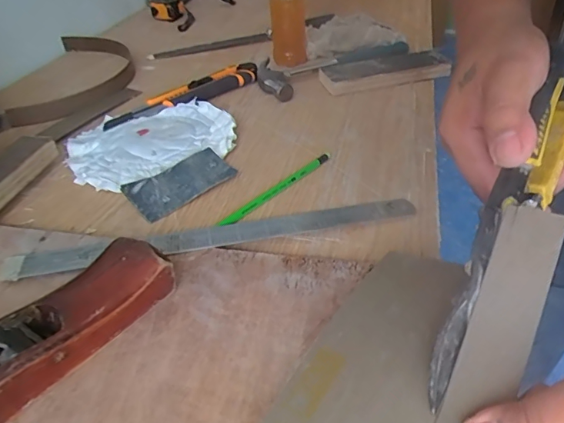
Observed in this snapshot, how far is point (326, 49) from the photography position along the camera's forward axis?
2.292ft

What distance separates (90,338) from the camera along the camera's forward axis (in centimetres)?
28.7

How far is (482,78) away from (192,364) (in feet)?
0.799

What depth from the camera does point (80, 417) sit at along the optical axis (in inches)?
10.46

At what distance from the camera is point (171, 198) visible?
43.8 cm

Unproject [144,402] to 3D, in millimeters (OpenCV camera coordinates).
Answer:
(-78, 108, 267)

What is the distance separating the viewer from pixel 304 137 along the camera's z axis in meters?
0.520

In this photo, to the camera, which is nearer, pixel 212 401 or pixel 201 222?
pixel 212 401

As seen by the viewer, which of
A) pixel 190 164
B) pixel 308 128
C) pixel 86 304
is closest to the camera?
pixel 86 304

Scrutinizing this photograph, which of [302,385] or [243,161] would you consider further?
[243,161]

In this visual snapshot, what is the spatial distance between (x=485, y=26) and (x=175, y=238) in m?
0.274

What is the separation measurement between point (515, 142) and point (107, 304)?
0.852 ft

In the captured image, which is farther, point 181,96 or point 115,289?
point 181,96

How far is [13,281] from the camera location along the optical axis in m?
0.353

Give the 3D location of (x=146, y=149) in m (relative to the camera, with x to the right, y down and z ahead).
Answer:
(-0.141, -0.065, 0.493)

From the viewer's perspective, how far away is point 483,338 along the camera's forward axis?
8.31 inches

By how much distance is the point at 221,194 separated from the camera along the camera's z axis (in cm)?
44.3

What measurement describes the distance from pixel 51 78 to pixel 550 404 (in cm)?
75.6

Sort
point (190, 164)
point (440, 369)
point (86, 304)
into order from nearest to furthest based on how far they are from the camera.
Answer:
point (440, 369), point (86, 304), point (190, 164)

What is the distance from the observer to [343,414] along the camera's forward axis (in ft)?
0.725

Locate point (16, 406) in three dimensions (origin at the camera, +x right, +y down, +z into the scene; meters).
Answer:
(-0.145, 0.107, 0.265)

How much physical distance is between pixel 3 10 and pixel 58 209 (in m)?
0.268

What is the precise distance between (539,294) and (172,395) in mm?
204
